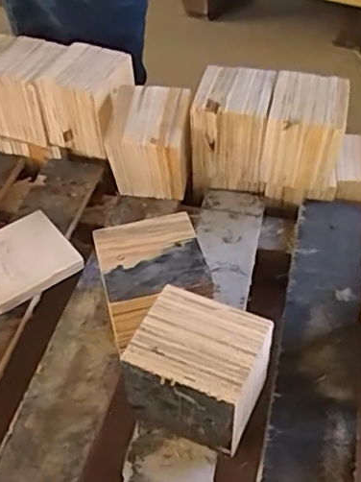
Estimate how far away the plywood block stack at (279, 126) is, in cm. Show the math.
Endpoints: (189, 126), (346, 126)
True size ≈ 17.5 cm
Size in the image = 346 - 189 = 157 px
Focal length ≈ 580 px
Distance = focal length * true size / size in the image = 580 * 17.5 / 157 = 64.6 cm
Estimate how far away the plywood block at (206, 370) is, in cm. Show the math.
Endpoints: (129, 341), (260, 393)
True size ≈ 11.1 cm
Size in the image = sqrt((260 - 129)^2 + (393 - 341)^2) = 141 px
Distance = focal length * true size / size in the image = 580 * 11.1 / 141 = 45.7 cm
